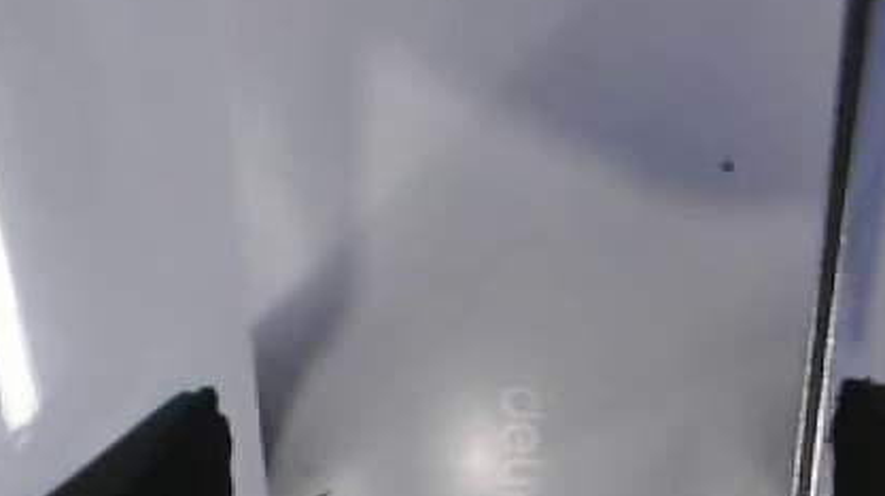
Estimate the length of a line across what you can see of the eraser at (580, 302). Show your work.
Actual size ≈ 6.2 cm
Endpoints: (257, 302), (816, 302)
Size in the image = 816 − 257 = 559 px
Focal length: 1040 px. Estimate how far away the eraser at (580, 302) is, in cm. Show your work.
Distance = focal length × actual size ÷ size in the image = 1040 × 6.2 ÷ 559 = 11.5 cm
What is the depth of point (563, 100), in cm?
10.9
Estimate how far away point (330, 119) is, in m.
0.11
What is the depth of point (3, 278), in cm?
16.3
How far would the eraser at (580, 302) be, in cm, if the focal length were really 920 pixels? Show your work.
Distance = focal length × actual size ÷ size in the image = 920 × 6.2 ÷ 559 = 10.2 cm
